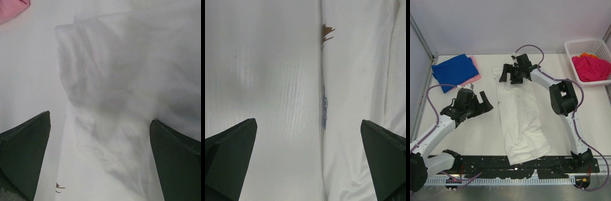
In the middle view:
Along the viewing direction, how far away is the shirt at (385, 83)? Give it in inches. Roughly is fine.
12
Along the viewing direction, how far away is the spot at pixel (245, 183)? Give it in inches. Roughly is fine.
10
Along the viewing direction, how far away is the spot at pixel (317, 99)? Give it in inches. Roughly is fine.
10
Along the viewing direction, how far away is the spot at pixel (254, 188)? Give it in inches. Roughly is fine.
10
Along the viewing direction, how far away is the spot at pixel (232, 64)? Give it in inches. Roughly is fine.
8
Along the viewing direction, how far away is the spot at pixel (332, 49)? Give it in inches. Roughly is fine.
10
